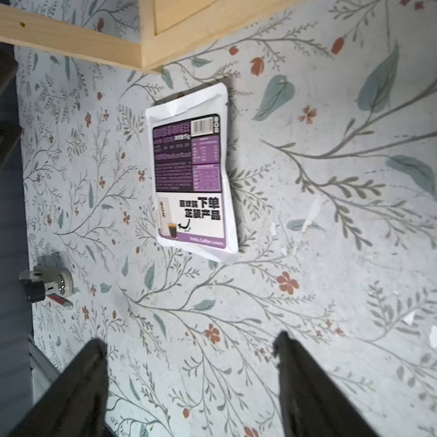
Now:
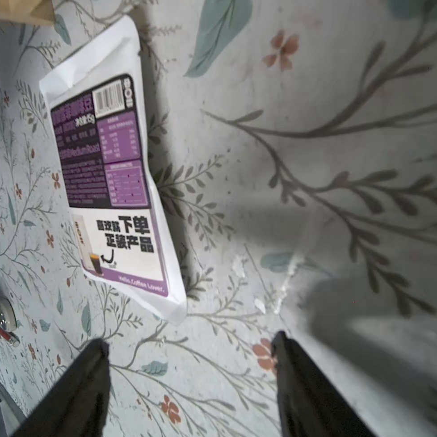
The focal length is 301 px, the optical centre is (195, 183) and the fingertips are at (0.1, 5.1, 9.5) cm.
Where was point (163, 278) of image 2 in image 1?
[224, 236]
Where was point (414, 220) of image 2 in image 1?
[364, 200]
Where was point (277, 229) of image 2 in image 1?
[298, 206]
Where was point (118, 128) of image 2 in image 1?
[206, 143]
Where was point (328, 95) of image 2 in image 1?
[329, 139]
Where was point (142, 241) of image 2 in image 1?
[213, 213]
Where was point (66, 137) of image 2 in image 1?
[164, 146]
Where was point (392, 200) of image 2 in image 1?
[355, 191]
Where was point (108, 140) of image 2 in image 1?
[198, 150]
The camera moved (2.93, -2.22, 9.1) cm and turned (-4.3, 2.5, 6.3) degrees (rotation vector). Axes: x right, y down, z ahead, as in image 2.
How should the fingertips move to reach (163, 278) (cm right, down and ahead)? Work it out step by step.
Match in image 1: (224, 236)
Lens distortion: small
Corrected for the turn = (224, 236) rotated by (4.3, -2.5, -6.3) degrees = (215, 210)
Disparity in y = 210 − 278 = -68 px
Pixels from centre = 210 − 183 = 27 px
Depth = (focal length × move down − pixels from centre × move ahead) / disparity = (301 × (-2.22) − 27 × 9.1) / (-68) = (-668.22 − 245.7) / (-68) = -913.92 / (-68) = 13.4 cm
Right of the camera ≈ -1.4 cm
Down from the camera ≈ 3.9 cm
Offset = (right, down, depth) − fingertips = (-1.4, 3.9, 13.4) − (0.1, 5.1, 9.5) = (-1.5, -1.2, 3.9) cm
Is that point where the fingertips would close? no
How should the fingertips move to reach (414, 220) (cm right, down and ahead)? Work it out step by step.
Match in image 1: (364, 200)
Lens distortion: small
Corrected for the turn = (364, 200) rotated by (4.3, -2.5, -6.3) degrees = (347, 160)
Disparity in x = 347 − 414 = -67 px
Pixels from centre = 347 − 195 = 152 px
Depth = (focal length × move right − pixels from centre × move ahead) / disparity = (301 × 2.93 − 152 × 9.1) / (-67) = (881.93 − 1383.2) / (-67) = -501.27 / (-67) = 7.5 cm
Right of the camera = (x − centre x) × depth / focal length = (414 − 195) × 7.5 / 301 = 5.5 cm
Down from the camera = (y − centre y) × depth / focal length = (220 − 183) × 7.5 / 301 = 0.9 cm
Offset = (right, down, depth) − fingertips = (5.5, 0.9, 7.5) − (0.1, 5.1, 9.5) = (5.4, -4.2, -2.0) cm
Is that point where the fingertips would close? no
